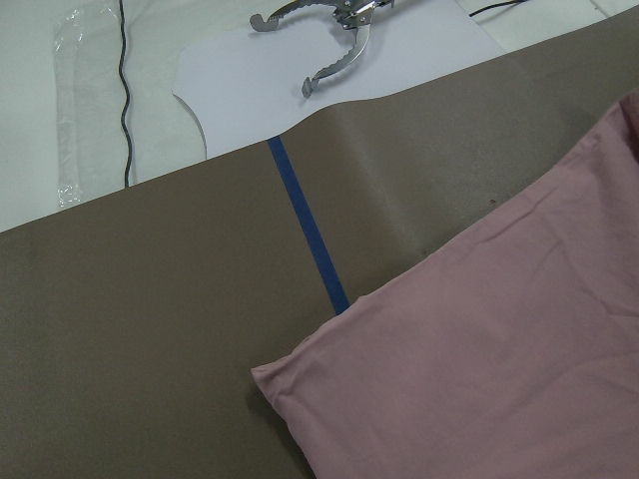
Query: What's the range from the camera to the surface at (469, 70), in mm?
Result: It's about 368 mm away.
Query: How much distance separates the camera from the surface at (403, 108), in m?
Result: It's roughly 0.36 m from the lens.
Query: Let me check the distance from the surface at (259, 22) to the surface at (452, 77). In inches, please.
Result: About 12 in, straight-line.
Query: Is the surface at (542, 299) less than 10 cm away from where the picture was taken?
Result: No
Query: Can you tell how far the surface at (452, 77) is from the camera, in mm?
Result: 366 mm or so.
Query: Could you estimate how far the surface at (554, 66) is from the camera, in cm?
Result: It's roughly 36 cm from the lens.
